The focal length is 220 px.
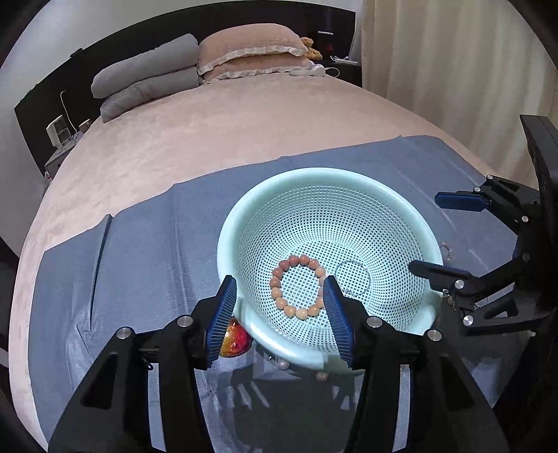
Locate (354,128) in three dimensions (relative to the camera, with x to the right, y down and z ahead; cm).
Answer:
(19.6, -25.1, 48.3)

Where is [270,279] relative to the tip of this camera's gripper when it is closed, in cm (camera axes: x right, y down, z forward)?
(-0.8, 2.2, 9.7)

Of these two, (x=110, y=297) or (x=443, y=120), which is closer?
(x=110, y=297)

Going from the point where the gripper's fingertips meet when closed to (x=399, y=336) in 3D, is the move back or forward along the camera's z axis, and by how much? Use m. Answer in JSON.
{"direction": "back", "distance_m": 0.064}

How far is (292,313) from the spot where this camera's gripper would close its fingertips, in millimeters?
91

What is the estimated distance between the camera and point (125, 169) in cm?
41.0

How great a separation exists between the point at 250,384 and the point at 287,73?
4.404 feet

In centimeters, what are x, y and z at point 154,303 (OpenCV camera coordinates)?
(-14.7, 9.1, 21.4)

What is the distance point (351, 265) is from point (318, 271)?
44 millimetres

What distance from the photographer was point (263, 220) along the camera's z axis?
0.742 ft

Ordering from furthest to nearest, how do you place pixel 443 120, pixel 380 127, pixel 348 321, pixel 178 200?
pixel 443 120 > pixel 380 127 > pixel 178 200 > pixel 348 321

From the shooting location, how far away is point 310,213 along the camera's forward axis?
26.2 centimetres

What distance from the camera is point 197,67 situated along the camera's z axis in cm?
88.3

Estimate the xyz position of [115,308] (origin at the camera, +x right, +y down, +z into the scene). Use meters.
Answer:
(-0.211, 0.105, 0.204)

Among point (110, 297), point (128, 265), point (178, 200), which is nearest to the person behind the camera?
point (110, 297)

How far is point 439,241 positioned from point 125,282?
45.9 centimetres

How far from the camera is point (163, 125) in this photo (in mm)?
560

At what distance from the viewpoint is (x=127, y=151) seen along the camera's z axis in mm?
473

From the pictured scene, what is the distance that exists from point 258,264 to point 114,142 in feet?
2.362

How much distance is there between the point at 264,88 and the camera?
75.6 centimetres

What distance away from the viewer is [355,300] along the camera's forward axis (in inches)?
3.61

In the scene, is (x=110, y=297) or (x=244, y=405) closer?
(x=244, y=405)

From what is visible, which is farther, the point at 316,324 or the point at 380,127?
the point at 380,127

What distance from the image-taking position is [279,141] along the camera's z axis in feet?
1.412

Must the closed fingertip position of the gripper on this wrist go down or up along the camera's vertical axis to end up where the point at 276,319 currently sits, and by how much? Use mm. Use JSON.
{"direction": "down", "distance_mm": 56}

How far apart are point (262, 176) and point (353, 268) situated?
203mm

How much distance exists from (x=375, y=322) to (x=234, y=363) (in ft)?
0.544
